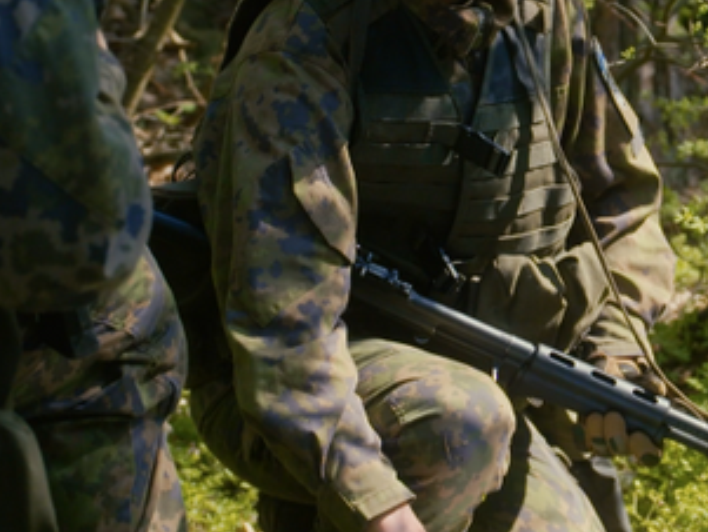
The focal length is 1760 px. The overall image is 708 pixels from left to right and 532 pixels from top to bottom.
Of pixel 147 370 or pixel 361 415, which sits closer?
pixel 147 370

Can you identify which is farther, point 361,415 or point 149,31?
point 149,31

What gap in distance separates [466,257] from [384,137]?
1.47ft

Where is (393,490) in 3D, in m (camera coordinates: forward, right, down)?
(3.76, 0.09, 0.47)

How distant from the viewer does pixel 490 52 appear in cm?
436

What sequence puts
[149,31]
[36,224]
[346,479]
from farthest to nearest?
[149,31]
[346,479]
[36,224]

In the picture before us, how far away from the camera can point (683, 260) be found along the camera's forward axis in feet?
20.4

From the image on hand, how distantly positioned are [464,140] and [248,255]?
2.22 ft

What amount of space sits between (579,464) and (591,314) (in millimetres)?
412

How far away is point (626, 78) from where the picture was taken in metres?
6.72

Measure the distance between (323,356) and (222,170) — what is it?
1.71ft

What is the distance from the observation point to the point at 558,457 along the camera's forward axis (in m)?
4.68

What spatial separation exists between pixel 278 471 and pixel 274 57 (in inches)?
38.1

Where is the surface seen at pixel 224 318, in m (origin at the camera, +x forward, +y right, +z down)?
(3.99, -0.28, 0.12)

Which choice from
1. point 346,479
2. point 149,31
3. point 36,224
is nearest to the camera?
point 36,224

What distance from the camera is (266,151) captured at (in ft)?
13.1

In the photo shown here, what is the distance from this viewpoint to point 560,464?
4.64m

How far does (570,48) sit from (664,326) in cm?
186

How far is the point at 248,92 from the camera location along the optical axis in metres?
4.06

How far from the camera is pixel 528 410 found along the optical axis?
4747 millimetres

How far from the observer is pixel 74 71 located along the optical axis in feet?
7.76

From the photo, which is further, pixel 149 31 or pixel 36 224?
pixel 149 31

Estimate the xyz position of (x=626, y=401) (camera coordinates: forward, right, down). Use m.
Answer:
(4.38, 0.68, 0.34)
